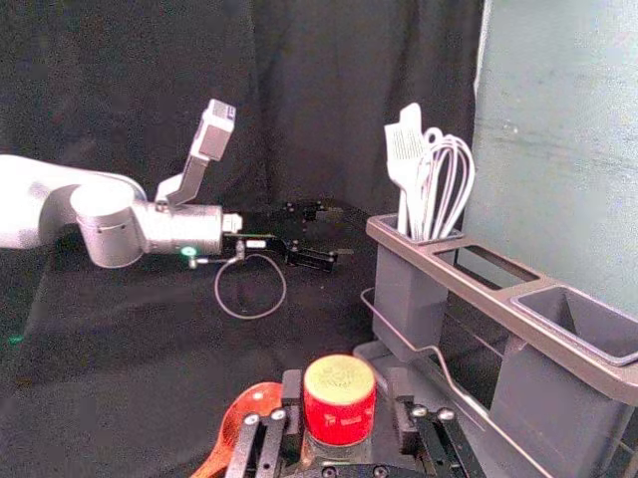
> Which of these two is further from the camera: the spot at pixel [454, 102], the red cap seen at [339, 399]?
spot at pixel [454, 102]
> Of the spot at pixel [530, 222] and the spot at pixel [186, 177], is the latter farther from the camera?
Nope.
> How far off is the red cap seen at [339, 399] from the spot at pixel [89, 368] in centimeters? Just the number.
35.9
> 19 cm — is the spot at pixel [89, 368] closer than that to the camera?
Nope.
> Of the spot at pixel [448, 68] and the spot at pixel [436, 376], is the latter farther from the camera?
Nope.
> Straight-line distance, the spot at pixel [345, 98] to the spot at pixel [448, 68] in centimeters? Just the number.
24.0
